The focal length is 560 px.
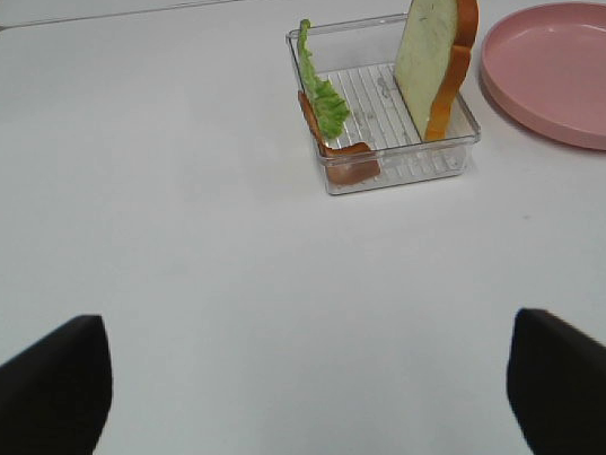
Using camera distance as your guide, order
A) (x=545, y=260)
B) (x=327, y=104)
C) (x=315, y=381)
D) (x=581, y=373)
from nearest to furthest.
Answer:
(x=581, y=373)
(x=315, y=381)
(x=545, y=260)
(x=327, y=104)

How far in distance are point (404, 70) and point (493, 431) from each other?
0.339 m

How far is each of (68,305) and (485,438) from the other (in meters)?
0.305

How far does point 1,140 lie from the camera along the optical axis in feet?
1.777

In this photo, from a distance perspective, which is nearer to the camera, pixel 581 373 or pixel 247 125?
pixel 581 373

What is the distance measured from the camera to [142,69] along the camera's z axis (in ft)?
1.984

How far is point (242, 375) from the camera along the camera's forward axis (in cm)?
38.1

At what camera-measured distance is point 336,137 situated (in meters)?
0.523

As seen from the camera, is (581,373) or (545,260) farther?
(545,260)

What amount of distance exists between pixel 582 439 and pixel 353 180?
38.2 centimetres

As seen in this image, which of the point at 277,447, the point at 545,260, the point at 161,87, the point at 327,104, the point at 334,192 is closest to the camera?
the point at 277,447

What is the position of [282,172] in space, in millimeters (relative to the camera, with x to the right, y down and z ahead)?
(-18, -50, 499)

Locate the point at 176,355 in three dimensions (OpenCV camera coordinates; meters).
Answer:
(-0.088, 0.088, 0.393)

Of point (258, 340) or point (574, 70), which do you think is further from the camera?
point (574, 70)

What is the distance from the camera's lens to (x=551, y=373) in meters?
0.104

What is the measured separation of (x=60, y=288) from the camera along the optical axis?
0.433 metres

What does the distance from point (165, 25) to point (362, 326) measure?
0.453 metres

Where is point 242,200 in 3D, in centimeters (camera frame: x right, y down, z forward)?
(-5.3, -2.3, 48.0)

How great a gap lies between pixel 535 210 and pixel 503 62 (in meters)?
0.191

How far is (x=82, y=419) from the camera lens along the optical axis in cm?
10.8

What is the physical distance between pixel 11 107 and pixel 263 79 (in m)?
0.258

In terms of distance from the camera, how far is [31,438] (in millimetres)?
91

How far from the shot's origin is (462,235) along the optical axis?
446 millimetres
